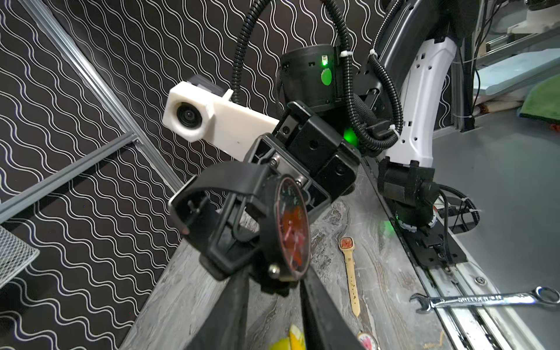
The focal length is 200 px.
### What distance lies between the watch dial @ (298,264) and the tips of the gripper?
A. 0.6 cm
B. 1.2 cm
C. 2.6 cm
C. 2.6 cm

